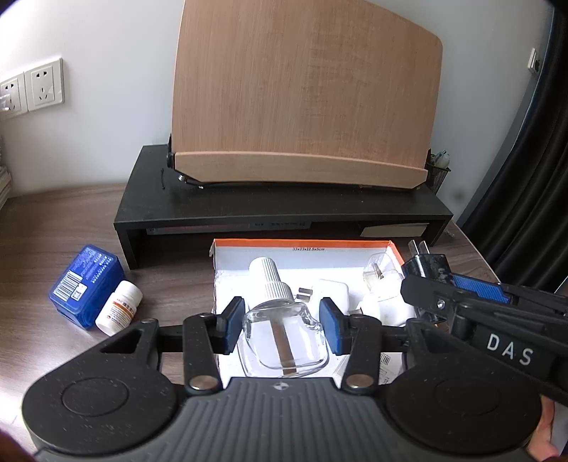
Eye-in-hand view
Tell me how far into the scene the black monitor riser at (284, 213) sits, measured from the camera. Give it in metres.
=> 0.295 m
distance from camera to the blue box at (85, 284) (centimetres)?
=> 22.3 cm
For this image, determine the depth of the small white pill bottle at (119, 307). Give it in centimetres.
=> 21.9 cm
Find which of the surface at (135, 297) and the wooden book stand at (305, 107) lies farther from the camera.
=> The wooden book stand at (305, 107)
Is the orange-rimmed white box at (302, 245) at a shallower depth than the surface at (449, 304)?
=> No
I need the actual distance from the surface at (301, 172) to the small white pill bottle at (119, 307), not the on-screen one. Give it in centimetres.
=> 26.1 cm
